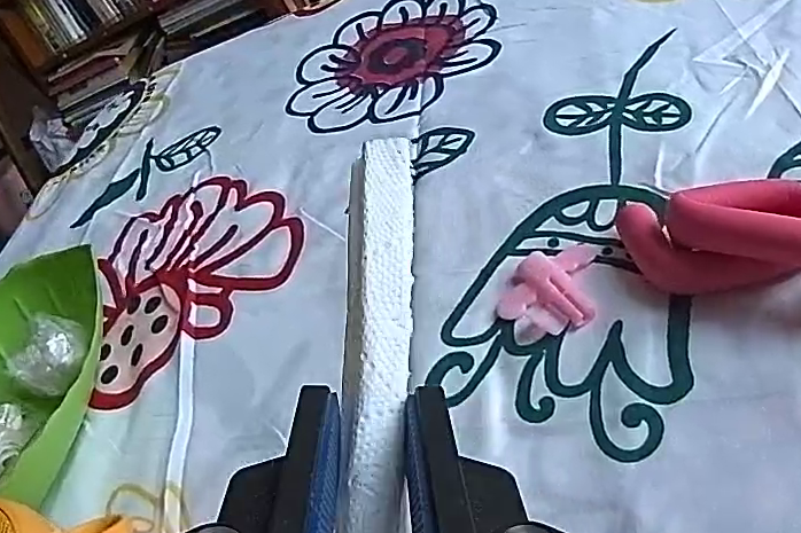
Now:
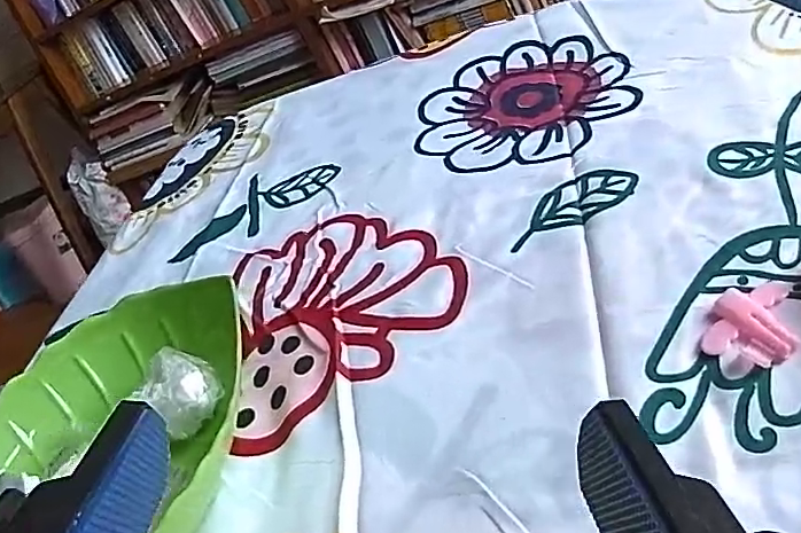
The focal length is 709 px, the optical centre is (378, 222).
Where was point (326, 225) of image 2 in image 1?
[198, 188]
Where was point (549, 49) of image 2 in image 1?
[424, 3]
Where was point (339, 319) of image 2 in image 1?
[193, 279]
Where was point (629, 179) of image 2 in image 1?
[465, 137]
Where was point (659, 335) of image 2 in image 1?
[460, 298]
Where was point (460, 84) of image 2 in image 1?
[339, 41]
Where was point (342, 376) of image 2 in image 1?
[187, 335]
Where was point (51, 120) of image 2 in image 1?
[11, 80]
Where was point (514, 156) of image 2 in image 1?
[369, 115]
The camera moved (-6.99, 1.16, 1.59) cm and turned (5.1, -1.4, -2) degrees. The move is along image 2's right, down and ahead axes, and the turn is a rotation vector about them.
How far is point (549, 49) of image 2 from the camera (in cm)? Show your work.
Same point in image 1: (424, 3)
Lens distortion: too large to triangulate
Depth ≈ 47.1 cm
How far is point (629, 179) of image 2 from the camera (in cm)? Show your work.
Same point in image 1: (465, 137)
Lens distortion: too large to triangulate
Depth ≈ 32.8 cm
